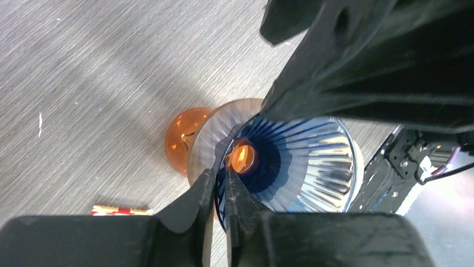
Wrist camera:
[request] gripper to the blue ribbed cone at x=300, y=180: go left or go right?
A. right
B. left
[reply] A.
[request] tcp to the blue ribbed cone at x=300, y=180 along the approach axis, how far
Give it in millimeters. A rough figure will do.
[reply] 12 mm
